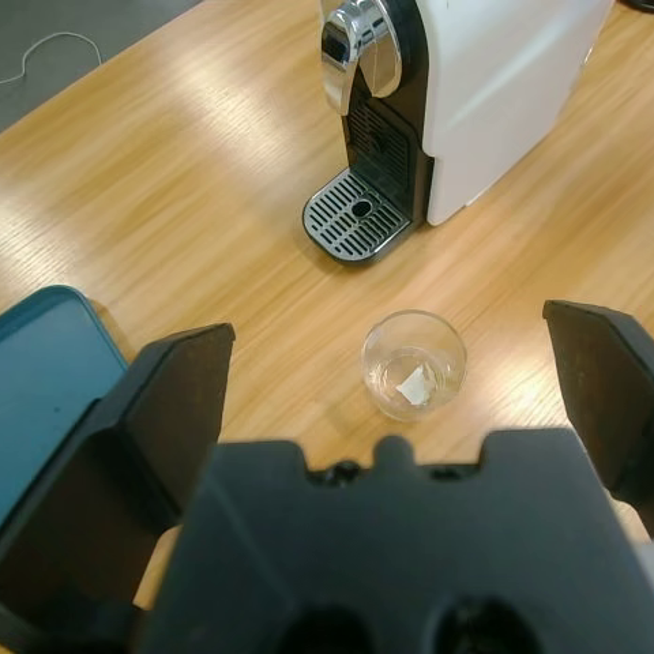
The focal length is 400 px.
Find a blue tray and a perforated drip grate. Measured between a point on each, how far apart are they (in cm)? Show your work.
Blue tray: pixel (21, 378), depth ~ 35.0 cm
Perforated drip grate: pixel (350, 221), depth ~ 36.6 cm
Gap in the image plane ~ 32.0 cm
Depth gap = 36.6 - 35.0 = 1.6 cm
Total distance = sqrt(gap in the image plane**2 + depth gap**2) = sqrt(32.0**2 + 1.6**2) = 32.0 cm
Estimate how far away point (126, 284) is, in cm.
37.7
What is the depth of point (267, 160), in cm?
41.5
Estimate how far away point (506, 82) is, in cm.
28.0
